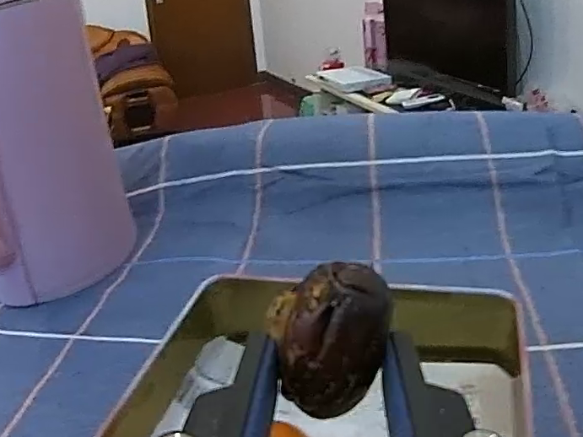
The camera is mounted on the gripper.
### Which side of the dark brown wrinkled fruit at (331, 324) would I tap, left or right as seen in the image, to move it closer to the pink kettle?
right

### To slip past the pink kettle without contact, should the gripper travel along the left or right part of the frame?
right

### If each were laid down on its own shelf, which would need the longer shelf, the dark brown wrinkled fruit at (331, 324) or the pink kettle?
the pink kettle

### If a flash went off at the camera, which object would its light reach first, the dark brown wrinkled fruit at (331, 324) or the pink kettle?
the dark brown wrinkled fruit

### Sorting items by how far they are from the camera, closest first, does the dark brown wrinkled fruit at (331, 324) come after the pink kettle?
no

### If the robot must push one through a tight opening, which is the riskier choice, the pink kettle or the dark brown wrinkled fruit at (331, 324)?
the pink kettle

